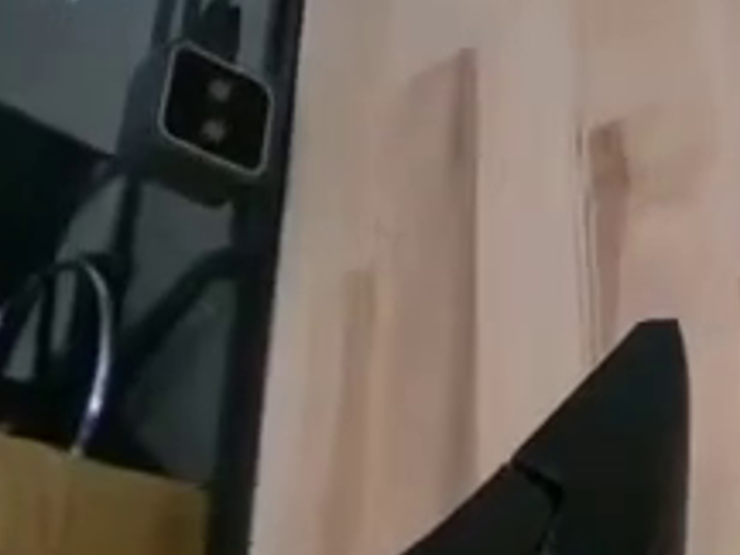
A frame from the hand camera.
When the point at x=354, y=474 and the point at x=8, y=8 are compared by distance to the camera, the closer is the point at x=354, y=474.
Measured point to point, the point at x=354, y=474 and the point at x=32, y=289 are 78.9 inches apart.
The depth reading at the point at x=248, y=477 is 15.5 inches.
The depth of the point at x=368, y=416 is 14.2 inches.
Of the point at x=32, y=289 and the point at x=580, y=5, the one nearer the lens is the point at x=580, y=5.
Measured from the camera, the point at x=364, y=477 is 13.9 inches away.
